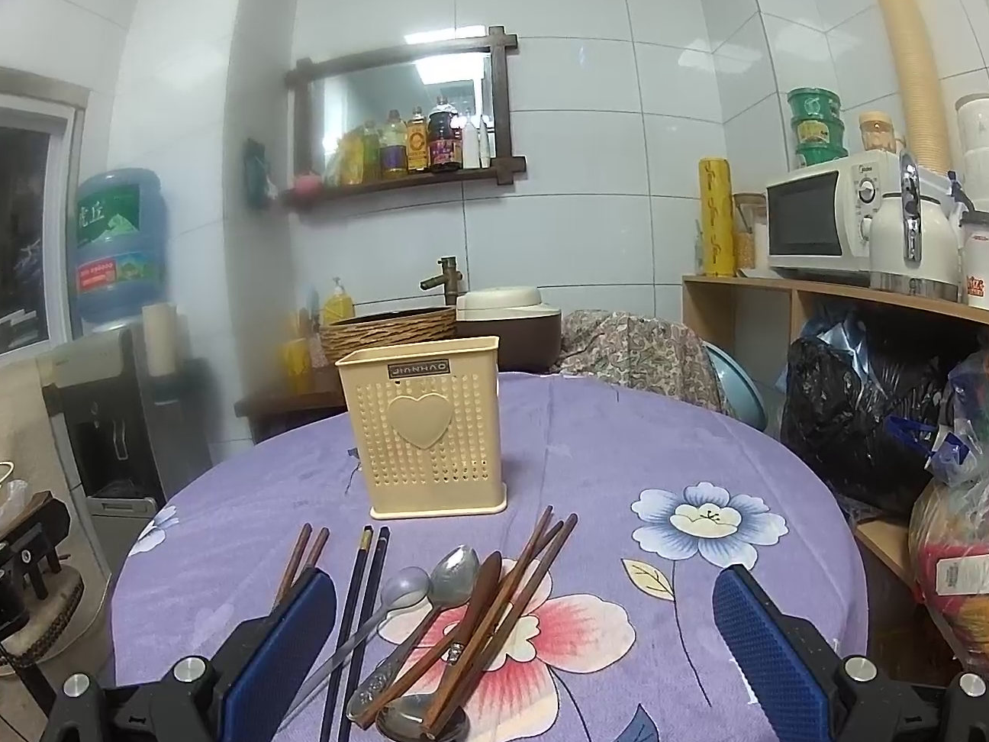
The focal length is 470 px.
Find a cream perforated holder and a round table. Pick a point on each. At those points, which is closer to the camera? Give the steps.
Cream perforated holder: at (425, 429), depth ≈ 40.3 cm
Round table: at (726, 462), depth ≈ 49.0 cm
Compare the depths: 40.3 < 49.0
Closer: cream perforated holder
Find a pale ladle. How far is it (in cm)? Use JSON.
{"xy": [378, 616], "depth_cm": 30.0}
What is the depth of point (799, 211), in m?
0.859
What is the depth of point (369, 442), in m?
0.408
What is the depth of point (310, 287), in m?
1.378
